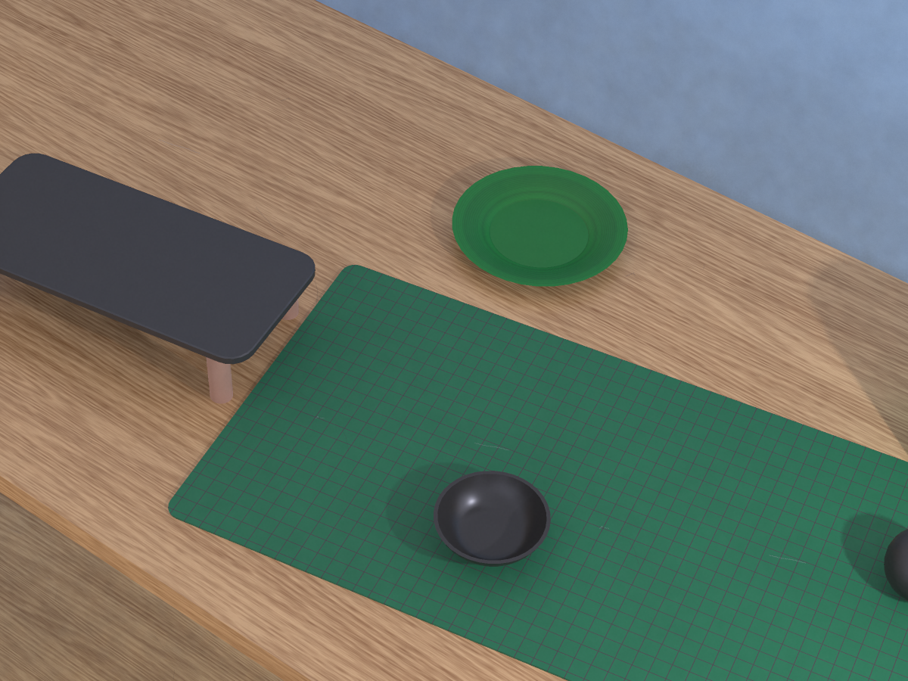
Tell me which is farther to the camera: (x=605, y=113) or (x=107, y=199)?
(x=605, y=113)

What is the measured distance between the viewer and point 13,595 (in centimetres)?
220.7

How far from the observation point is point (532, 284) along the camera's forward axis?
156.2 centimetres

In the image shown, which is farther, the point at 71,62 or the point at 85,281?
the point at 71,62

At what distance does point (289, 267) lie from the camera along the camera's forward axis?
149.9cm

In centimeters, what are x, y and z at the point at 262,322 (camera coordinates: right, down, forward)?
(-14.9, -1.4, 145.6)

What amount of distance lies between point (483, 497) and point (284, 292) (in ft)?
0.76

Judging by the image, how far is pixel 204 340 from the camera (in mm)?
1441

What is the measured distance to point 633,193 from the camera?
65.55 inches

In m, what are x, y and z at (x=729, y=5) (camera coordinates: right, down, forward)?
(0.282, -0.343, 1.912)

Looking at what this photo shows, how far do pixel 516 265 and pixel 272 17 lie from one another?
0.42 metres

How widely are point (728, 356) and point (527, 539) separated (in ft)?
0.86

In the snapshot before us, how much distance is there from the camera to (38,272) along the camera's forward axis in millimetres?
1487

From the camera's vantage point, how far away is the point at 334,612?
1.35m

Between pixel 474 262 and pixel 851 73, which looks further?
pixel 851 73

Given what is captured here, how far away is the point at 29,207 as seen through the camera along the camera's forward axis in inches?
60.56

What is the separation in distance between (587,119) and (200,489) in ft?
2.88
